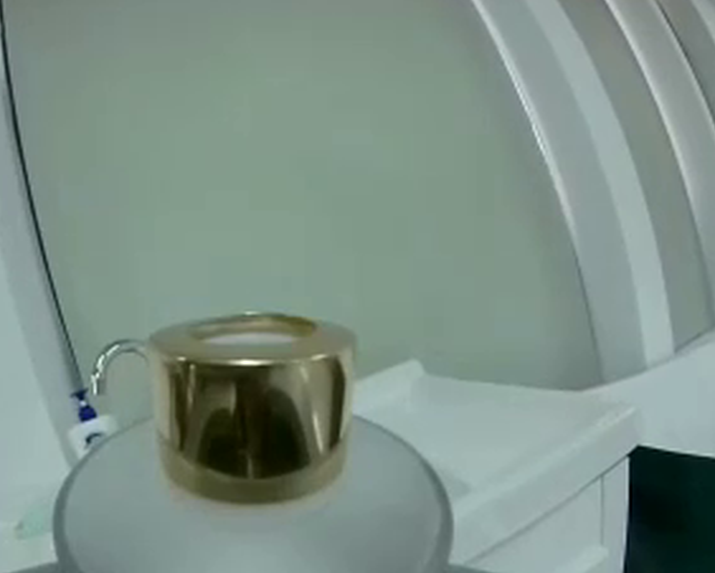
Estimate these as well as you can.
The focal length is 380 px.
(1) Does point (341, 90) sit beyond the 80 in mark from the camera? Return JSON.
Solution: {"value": false}
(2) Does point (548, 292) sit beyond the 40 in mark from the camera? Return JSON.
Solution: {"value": true}
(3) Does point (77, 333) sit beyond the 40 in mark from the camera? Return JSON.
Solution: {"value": false}
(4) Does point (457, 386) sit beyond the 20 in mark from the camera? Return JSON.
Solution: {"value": true}
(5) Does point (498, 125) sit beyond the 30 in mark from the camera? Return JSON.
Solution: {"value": true}
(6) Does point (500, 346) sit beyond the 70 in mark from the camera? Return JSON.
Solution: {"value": false}
